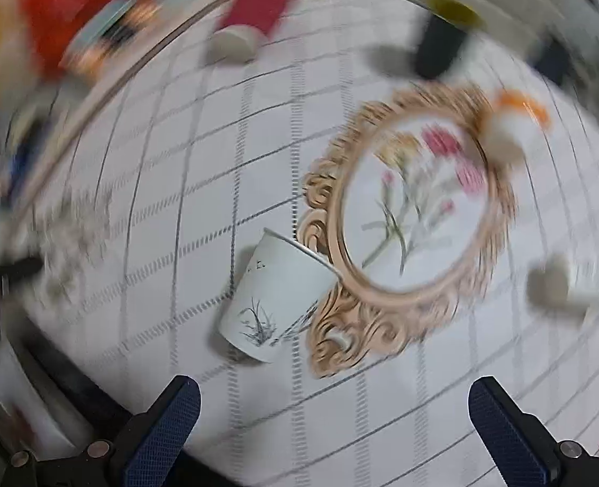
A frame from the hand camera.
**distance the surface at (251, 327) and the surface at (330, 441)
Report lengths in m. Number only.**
0.133

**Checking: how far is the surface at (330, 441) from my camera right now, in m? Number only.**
0.254

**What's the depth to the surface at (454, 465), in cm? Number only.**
24.1

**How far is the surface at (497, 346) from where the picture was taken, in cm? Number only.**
27.5

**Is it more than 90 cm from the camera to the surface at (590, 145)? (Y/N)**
N

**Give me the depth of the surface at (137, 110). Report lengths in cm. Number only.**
35.6

